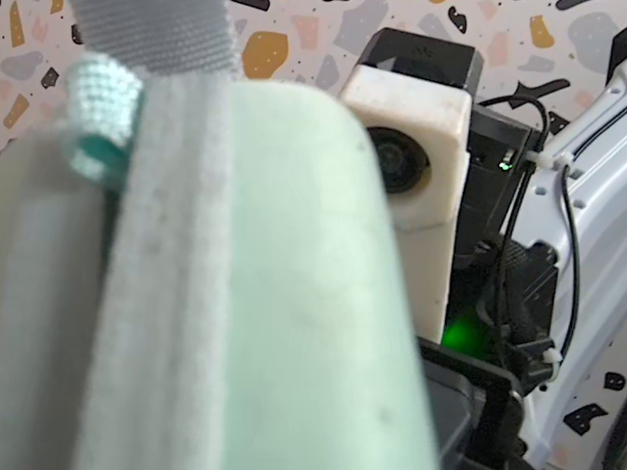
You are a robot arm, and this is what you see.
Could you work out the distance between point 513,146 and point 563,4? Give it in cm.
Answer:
54.0 centimeters.
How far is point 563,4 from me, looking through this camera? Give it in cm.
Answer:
71.8 centimeters.
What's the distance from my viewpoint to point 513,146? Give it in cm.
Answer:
25.6 centimeters.
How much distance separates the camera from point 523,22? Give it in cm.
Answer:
72.7 centimeters.
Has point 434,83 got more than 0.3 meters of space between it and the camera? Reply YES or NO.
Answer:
NO.
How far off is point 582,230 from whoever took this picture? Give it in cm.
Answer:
36.1 centimeters.
